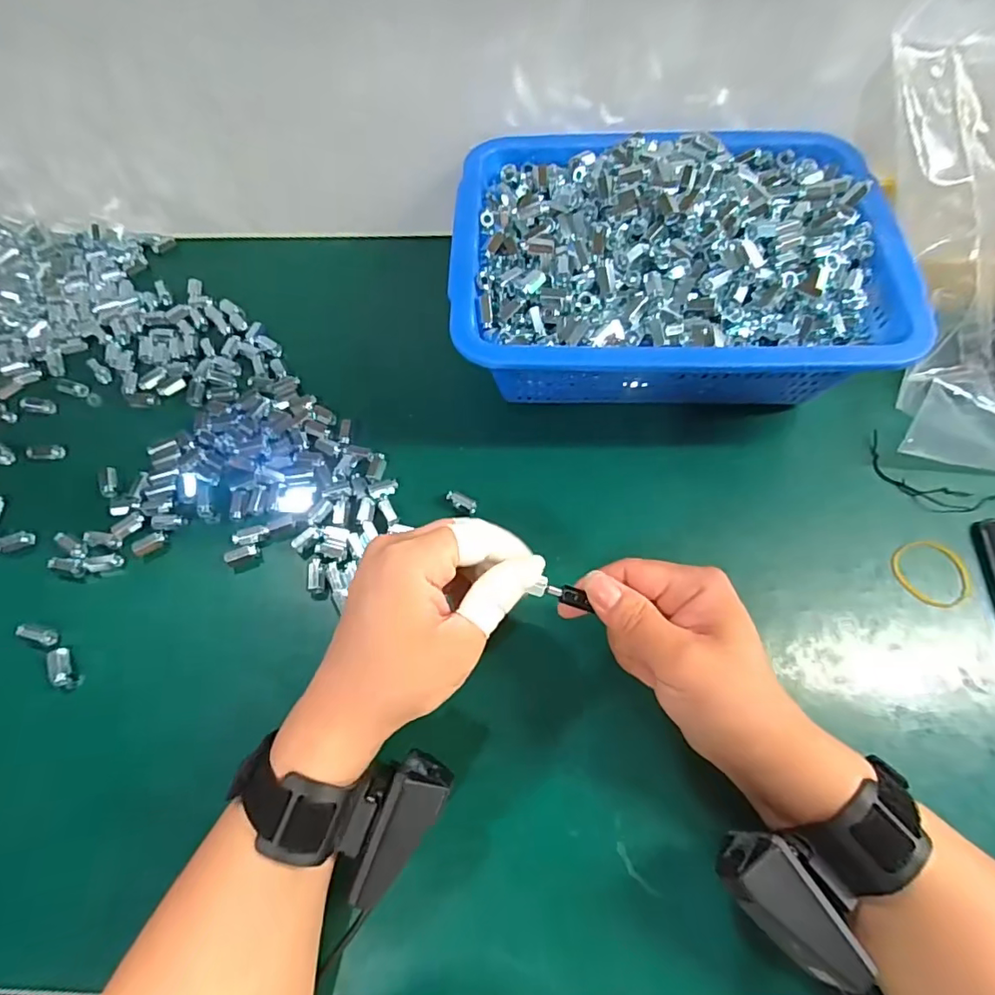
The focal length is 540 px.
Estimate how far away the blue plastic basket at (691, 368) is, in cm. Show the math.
Edge pixels: (447, 273), (923, 276)
True size: about 36.5 cm
Size in pixels = sqrt((923 - 447)^2 + (276 - 273)^2) = 476 px
Distance from the camera = focal length * true size / size in pixels = 540 * 36.5 / 476 = 41.4 cm
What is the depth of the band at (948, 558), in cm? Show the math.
Edge pixels: (891, 574), (970, 574)
True size: about 5.3 cm
Size in pixels = 970 - 891 = 79 px
Distance from the camera = focal length * true size / size in pixels = 540 * 5.3 / 79 = 36.2 cm
